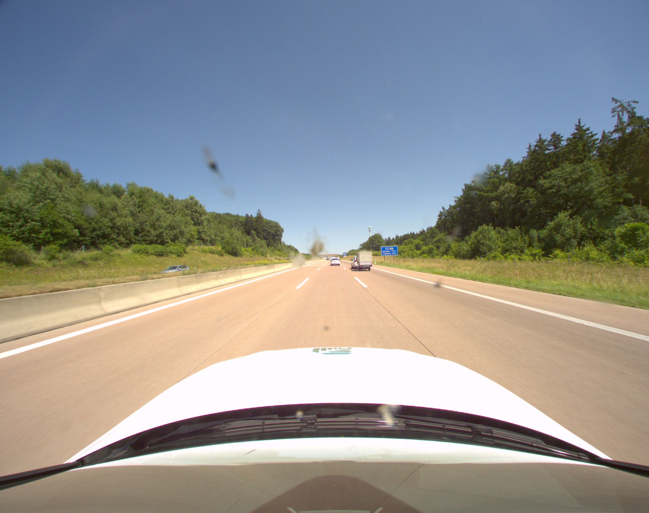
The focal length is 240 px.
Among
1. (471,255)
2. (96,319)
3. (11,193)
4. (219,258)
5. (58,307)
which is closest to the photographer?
(58,307)

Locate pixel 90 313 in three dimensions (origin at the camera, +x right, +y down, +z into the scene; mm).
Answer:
(-6333, 1544, 6456)

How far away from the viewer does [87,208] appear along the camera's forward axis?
42.1 meters

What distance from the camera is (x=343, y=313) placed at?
6.63 metres

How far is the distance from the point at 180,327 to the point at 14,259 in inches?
1331

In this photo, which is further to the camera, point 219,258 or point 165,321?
point 219,258

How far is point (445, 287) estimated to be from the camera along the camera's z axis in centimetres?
1136

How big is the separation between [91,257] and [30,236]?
703 cm

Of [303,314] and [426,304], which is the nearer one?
[303,314]

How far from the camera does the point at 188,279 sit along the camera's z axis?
36.8ft

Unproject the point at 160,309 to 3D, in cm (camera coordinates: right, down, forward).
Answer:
(-524, 168, 757)

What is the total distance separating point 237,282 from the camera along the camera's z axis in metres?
15.7

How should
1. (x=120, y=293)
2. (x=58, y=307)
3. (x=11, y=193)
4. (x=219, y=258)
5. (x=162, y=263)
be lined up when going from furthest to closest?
(x=219, y=258) → (x=162, y=263) → (x=11, y=193) → (x=120, y=293) → (x=58, y=307)

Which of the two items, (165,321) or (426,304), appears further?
(426,304)

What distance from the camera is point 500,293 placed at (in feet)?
30.9

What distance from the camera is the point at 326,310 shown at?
704 centimetres

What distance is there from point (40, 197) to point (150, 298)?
142 ft

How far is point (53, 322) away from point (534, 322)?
11.0 metres

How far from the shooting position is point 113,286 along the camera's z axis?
7342mm

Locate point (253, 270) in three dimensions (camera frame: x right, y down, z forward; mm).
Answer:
(-6309, 1249, 20182)

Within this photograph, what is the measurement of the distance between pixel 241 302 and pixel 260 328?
355cm

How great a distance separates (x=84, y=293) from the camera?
6.46m

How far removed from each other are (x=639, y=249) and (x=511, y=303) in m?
31.0
